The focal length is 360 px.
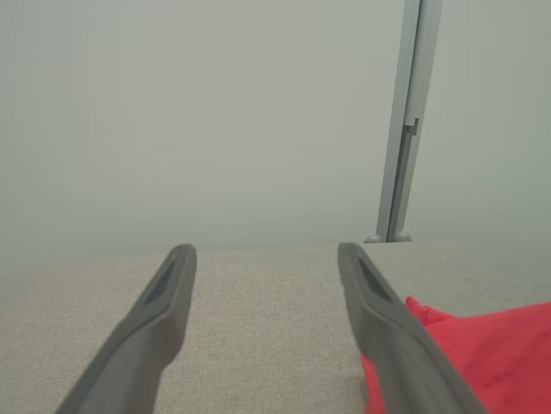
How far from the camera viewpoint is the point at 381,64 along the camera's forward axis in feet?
2.34

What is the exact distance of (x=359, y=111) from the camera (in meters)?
0.74

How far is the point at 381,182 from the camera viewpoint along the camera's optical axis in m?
0.81

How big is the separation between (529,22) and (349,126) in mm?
404

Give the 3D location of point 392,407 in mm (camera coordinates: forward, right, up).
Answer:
(69, 24, -40)

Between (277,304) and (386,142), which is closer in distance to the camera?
(277,304)

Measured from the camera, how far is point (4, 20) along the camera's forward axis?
23.89 inches

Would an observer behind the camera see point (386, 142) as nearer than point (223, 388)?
No

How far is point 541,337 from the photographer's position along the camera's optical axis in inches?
10.24

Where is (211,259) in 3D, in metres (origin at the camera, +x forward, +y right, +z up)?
(0.489, -0.089, -0.072)

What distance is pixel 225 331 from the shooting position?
0.34 metres

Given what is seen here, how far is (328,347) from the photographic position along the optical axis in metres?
0.31

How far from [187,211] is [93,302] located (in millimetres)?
394

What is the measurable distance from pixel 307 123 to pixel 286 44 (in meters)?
0.15

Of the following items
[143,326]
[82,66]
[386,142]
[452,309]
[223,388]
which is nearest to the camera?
[143,326]

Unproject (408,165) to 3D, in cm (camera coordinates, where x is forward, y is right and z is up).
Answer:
(80.2, 29.7, 9.2)

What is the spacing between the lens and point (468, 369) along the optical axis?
0.23 m

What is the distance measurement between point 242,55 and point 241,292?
0.47m

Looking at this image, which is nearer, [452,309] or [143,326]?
[143,326]

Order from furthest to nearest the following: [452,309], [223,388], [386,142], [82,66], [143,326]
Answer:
1. [386,142]
2. [82,66]
3. [452,309]
4. [223,388]
5. [143,326]

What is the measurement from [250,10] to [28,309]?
587 millimetres

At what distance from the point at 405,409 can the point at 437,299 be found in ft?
1.16

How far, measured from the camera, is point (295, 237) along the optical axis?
826 millimetres
